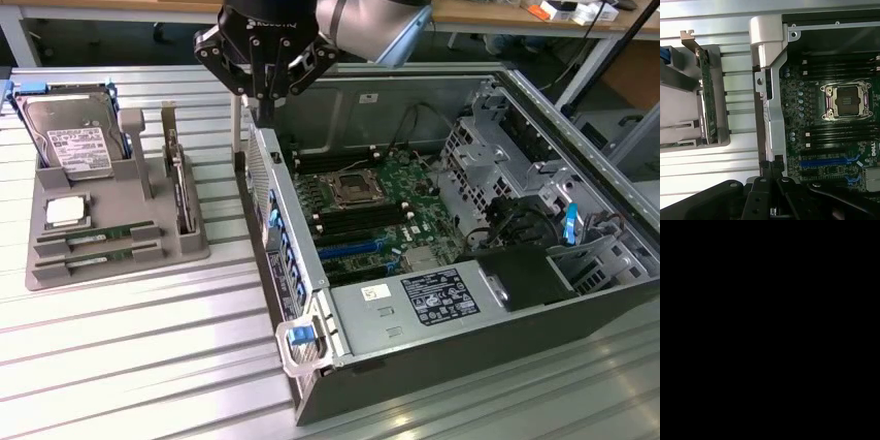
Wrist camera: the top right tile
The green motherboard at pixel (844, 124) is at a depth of 36.3 cm.
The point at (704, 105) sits 28.3 cm from the camera.
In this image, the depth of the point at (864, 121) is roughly 36.6 cm.
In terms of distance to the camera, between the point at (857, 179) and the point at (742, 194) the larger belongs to the point at (857, 179).
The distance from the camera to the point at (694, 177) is 36.3 cm.
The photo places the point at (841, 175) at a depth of 36.6 cm.
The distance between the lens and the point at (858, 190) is 36.8 cm.
